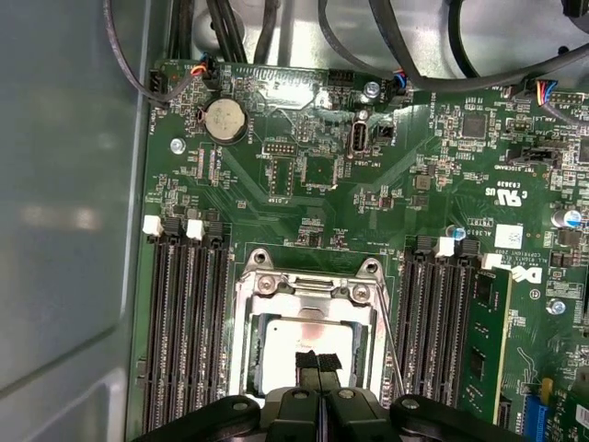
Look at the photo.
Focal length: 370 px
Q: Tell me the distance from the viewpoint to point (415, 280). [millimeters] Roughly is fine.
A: about 178mm
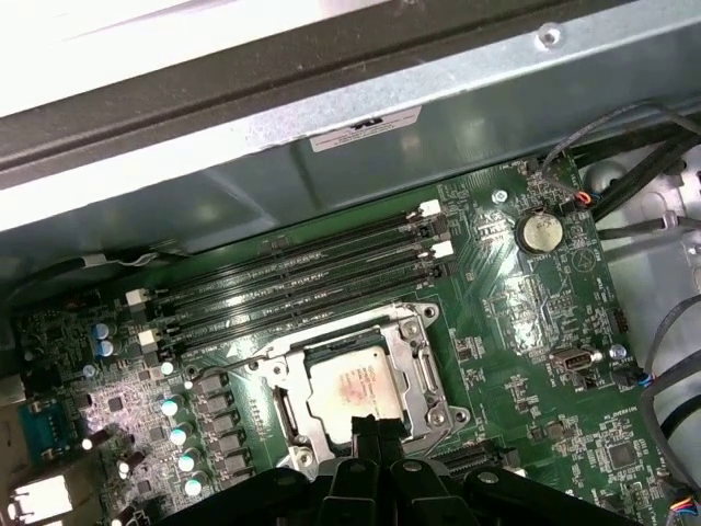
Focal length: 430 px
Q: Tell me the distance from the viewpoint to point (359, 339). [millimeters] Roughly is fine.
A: about 219mm
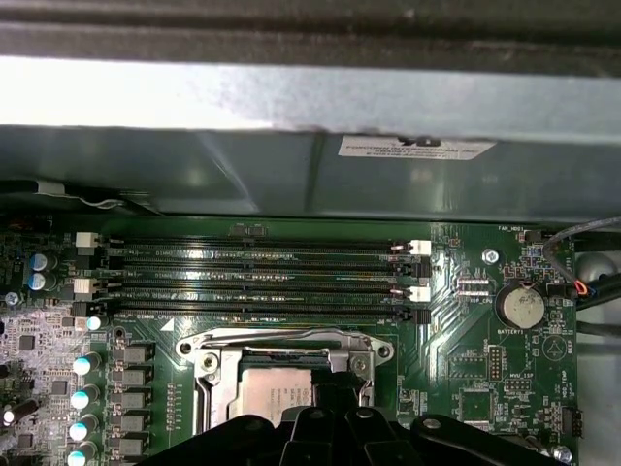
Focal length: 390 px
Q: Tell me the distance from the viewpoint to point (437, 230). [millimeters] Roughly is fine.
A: about 188mm
